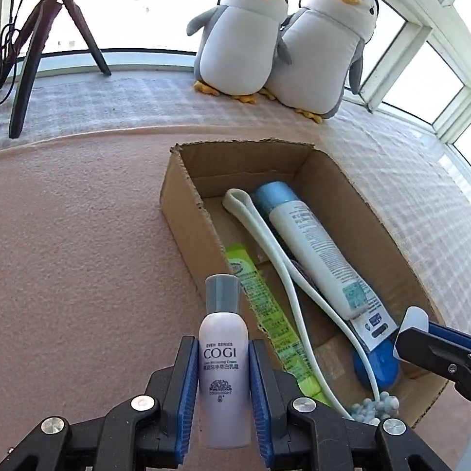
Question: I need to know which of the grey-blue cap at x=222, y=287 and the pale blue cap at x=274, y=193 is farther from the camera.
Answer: The pale blue cap.

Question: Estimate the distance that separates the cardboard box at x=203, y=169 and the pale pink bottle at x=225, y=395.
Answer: Approx. 195 millimeters.

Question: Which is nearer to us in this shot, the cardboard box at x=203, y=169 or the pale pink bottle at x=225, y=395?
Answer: The pale pink bottle.

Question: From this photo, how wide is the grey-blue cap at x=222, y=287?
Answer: Approx. 14 millimeters.

